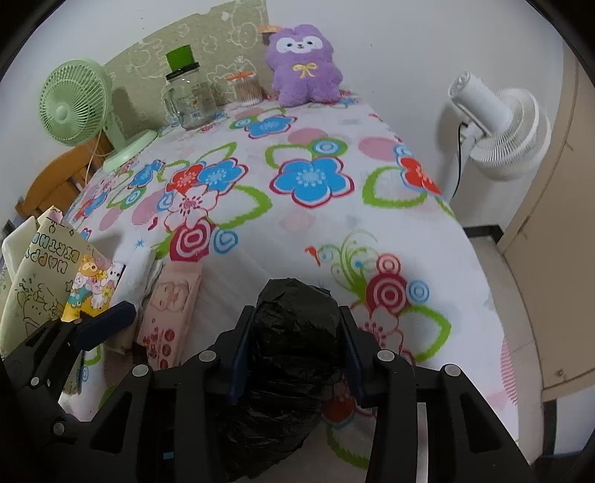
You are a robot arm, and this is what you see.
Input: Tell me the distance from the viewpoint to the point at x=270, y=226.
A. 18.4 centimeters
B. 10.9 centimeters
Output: A
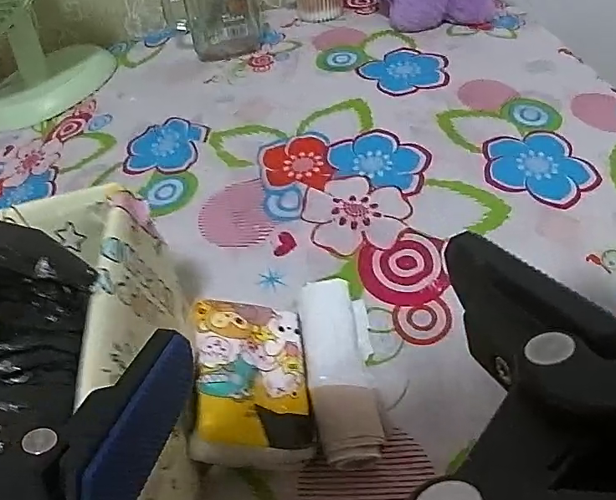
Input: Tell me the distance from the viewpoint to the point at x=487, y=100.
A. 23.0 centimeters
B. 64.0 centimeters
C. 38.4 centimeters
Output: C
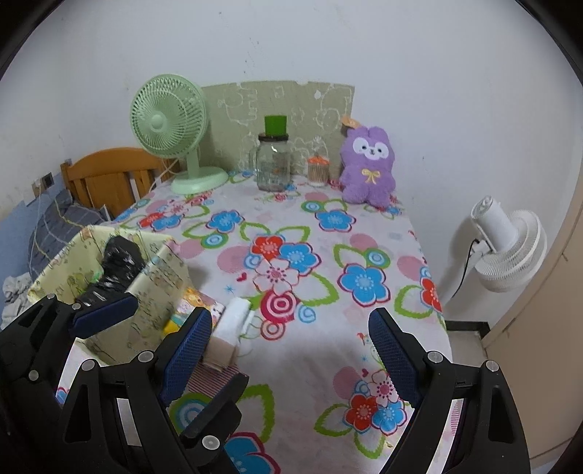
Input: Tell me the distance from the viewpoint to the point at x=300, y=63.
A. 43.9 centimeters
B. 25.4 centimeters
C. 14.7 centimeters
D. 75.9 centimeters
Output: A
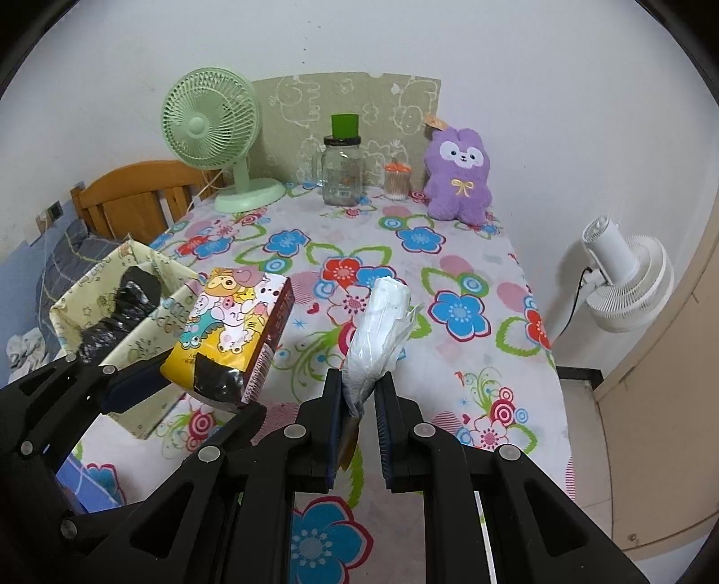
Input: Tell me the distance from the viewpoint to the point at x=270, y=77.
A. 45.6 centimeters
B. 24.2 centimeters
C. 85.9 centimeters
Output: A
